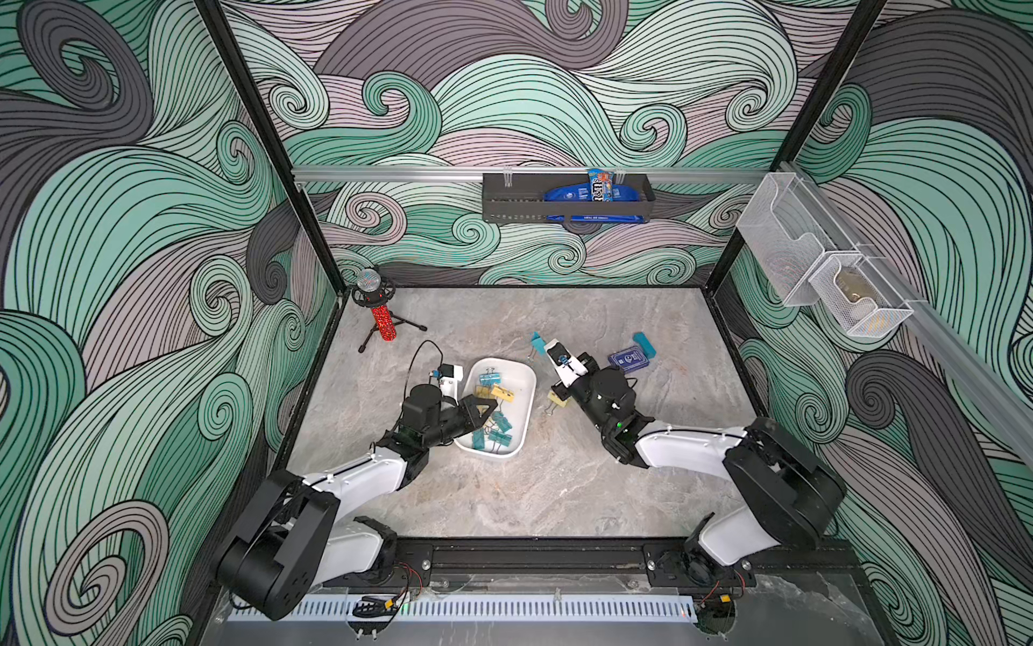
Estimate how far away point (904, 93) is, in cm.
67.6
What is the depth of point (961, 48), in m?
0.586
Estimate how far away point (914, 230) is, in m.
0.651
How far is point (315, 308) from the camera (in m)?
1.135
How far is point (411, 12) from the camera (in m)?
0.749
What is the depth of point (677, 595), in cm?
71.9
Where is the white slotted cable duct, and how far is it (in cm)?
(315, 608), 71.0 cm
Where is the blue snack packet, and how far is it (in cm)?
(601, 181), 92.1 cm
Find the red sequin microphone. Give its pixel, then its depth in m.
(372, 291), 0.876 m
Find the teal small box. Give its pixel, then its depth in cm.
(648, 349), 106.6 cm
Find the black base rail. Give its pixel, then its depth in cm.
(404, 562), 74.3 cm
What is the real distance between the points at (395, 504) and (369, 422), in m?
0.205
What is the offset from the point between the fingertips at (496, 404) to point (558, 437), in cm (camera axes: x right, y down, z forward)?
14.3, 9.5, 7.2
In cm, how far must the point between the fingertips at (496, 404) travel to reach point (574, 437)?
21.7
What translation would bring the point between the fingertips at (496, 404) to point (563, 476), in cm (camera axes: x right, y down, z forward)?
14.7, 16.2, 1.5
